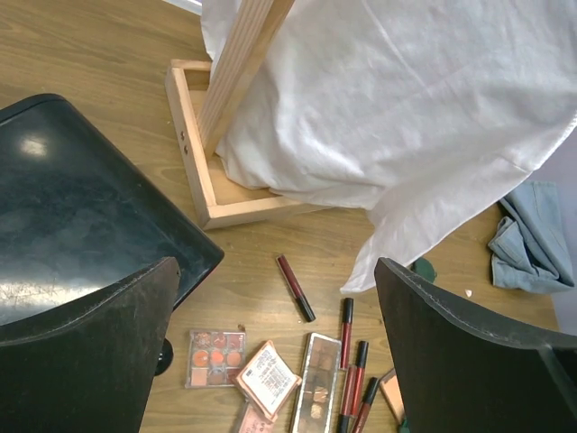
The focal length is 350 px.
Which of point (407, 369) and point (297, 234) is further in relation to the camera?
point (297, 234)

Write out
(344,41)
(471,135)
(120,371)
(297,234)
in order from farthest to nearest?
(297,234)
(344,41)
(471,135)
(120,371)

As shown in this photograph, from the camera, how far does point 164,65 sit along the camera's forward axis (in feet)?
1.77

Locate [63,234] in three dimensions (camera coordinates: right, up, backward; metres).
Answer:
(-0.159, -0.009, -0.245)

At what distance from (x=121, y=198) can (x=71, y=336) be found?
213 millimetres

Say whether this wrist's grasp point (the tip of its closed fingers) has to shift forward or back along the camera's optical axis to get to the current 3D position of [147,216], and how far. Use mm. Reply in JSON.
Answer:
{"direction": "forward", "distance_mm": 124}

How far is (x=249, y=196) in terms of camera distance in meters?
0.52

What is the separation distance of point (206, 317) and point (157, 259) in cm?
20.3

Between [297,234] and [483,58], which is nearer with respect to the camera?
[483,58]

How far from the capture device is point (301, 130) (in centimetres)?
37.9

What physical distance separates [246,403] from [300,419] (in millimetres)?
77

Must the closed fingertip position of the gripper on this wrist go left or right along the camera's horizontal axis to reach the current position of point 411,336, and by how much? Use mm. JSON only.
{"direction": "right", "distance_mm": 43}

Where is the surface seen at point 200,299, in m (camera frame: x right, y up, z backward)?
(-0.115, -0.100, -0.450)

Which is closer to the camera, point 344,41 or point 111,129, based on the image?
point 344,41

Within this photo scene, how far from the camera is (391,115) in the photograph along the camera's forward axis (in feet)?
1.03

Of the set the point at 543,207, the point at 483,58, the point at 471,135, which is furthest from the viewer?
the point at 543,207

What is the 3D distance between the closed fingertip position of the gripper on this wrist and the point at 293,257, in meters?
0.38

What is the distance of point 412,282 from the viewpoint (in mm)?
110

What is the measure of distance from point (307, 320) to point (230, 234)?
0.537 feet

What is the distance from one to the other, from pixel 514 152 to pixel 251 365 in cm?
35.3

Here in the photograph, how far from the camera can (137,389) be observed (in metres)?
0.11

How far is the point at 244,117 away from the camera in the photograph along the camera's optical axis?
431mm

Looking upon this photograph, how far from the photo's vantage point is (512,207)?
0.77 m

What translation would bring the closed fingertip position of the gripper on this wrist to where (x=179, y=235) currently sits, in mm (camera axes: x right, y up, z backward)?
(-82, 7, -131)

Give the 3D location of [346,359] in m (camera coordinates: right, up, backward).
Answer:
(0.080, -0.198, -0.502)

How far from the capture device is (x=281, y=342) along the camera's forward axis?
1.568ft
